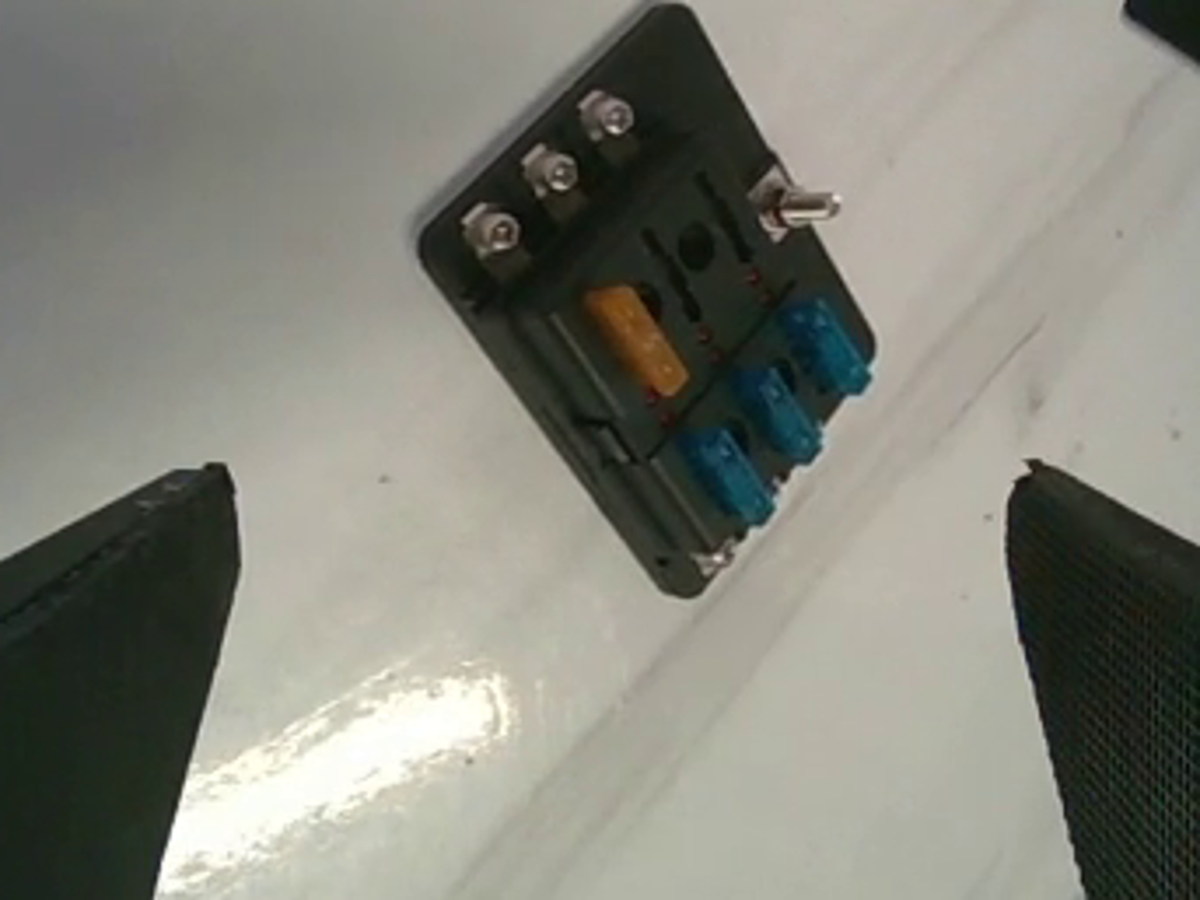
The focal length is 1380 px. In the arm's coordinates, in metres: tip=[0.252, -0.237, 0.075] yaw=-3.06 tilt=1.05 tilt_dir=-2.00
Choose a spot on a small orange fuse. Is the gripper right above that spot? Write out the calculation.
Small orange fuse: at (624, 316)
Spot straight below the gripper: (275, 434)
Gap right in the picture ≈ 0.046 m
Gap up in the picture ≈ 0.017 m
Picture right, in the arm's axes = (cos(yaw), sin(yaw)) = (cos(-3.06), sin(-3.06)) = (-0.997, -0.082)
Picture up, in the arm's axes = (-sin(yaw), cos(yaw)) = (0.082, -0.997)
Move = gap right × picture right + gap up × picture up = 0.046 × (-0.997, -0.082) + 0.017 × (0.082, -0.997) = (-0.044, -0.021) m
Goal = tip + move = (0.252, -0.237) + (-0.044, -0.021) = (0.208, -0.258) m
Length of the move = √((-0.044)² + (-0.021)²) = 0.049 m
Lined up (within 0.02 m)? 0.049 ≥ 0.02, so no
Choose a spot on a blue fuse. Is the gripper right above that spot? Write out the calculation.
Blue fuse: at (816, 334)
Spot straight below the gripper: (275, 434)
Gap right in the picture ≈ 0.087 m
Gap up in the picture ≈ 0.014 m
Picture right, in the arm's axes = (cos(yaw), sin(yaw)) = (cos(-3.06), sin(-3.06)) = (-0.997, -0.082)
Picture up, in the arm's axes = (-sin(yaw), cos(yaw)) = (0.082, -0.997)
Move = gap right × picture right + gap up × picture up = 0.087 × (-0.997, -0.082) + 0.014 × (0.082, -0.997) = (-0.086, -0.021) m
Goal = tip + move = (0.252, -0.237) + (-0.086, -0.021) = (0.166, -0.258) m
Length of the move = √((-0.086)² + (-0.021)²) = 0.089 m
Lined up (within 0.02 m)? 0.089 ≥ 0.02, so no
